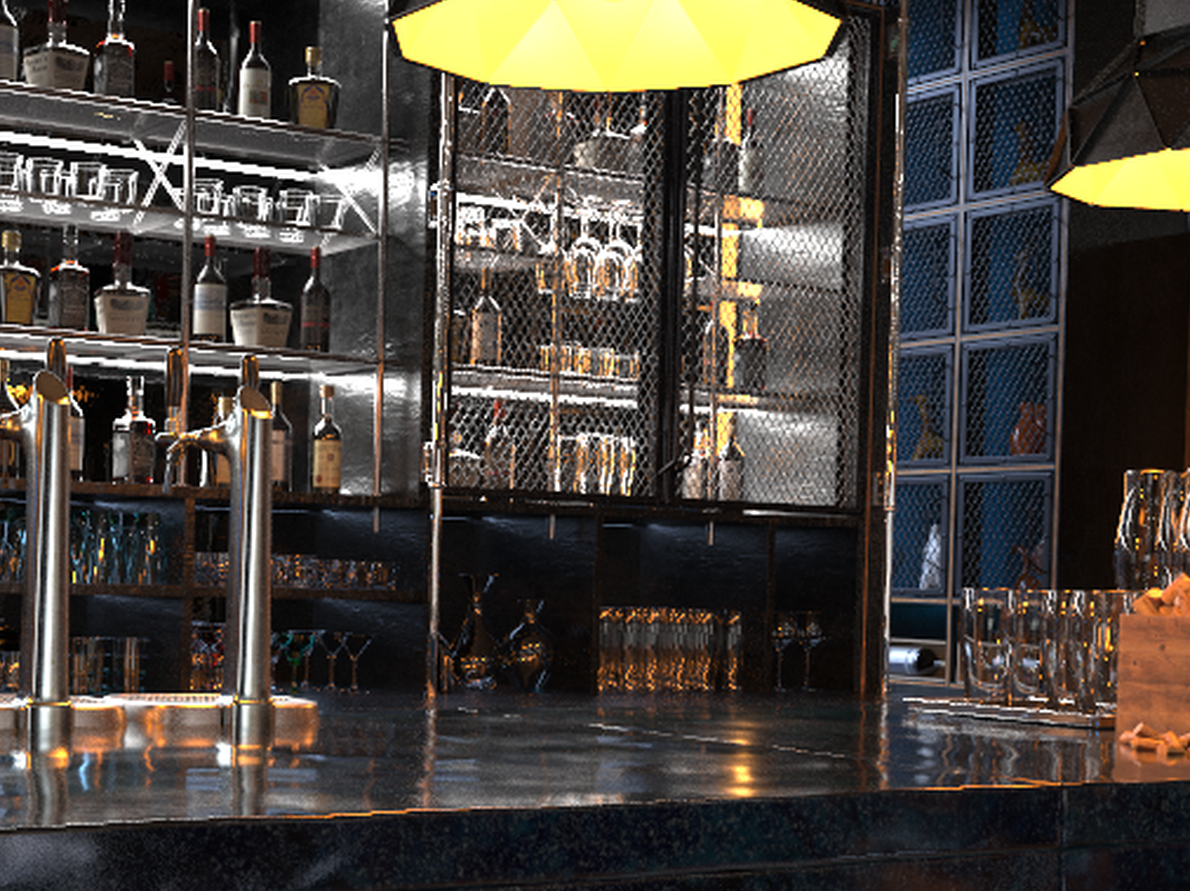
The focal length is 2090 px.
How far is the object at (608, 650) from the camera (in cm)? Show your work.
Edge pixels: (611, 608), (609, 692)
Physical span ≈ 23.0 cm
Apparent span = √((611 - 609)² + (692 - 608)²) = 84 px
Depth = focal length × physical span / apparent span = 2090 × 23.0 / 84 = 572.3 cm
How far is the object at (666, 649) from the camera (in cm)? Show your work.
Edge pixels: (666, 608), (666, 690)
Physical span ≈ 23.6 cm
Apparent span = 690 - 608 = 82 px
Depth = focal length × physical span / apparent span = 2090 × 23.6 / 82 = 601.5 cm
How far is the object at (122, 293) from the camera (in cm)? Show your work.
Edge pixels: (124, 231), (112, 338)
Physical span ≈ 26.9 cm
Apparent span = √((124 - 112)² + (338 - 231)²) = 108 px
Depth = focal length × physical span / apparent span = 2090 × 26.9 / 108 = 520.6 cm
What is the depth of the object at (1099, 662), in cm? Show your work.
Edge pixels: (1102, 589), (1083, 714)
Physical span ≈ 20.1 cm
Apparent span = √((1102 - 1083)² + (714 - 589)²) = 126 px
Depth = focal length × physical span / apparent span = 2090 × 20.1 / 126 = 333.4 cm
